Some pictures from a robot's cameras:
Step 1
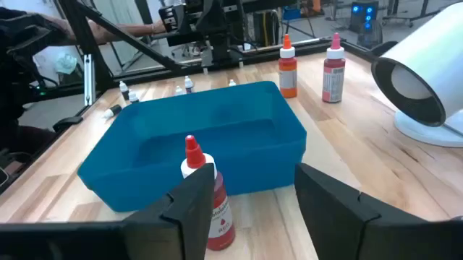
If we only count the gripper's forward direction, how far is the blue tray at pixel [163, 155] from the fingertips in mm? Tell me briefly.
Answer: Around 240 mm forward.
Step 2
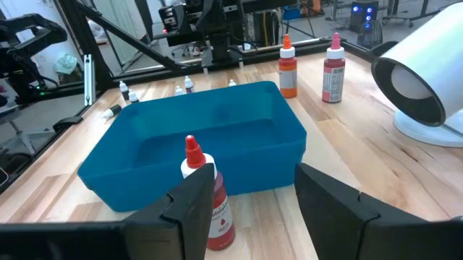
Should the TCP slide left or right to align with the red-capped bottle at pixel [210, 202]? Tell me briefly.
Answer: I'd say left.
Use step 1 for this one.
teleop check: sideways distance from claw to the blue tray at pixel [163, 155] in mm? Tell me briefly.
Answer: Roughly 118 mm left for the blue tray at pixel [163, 155].
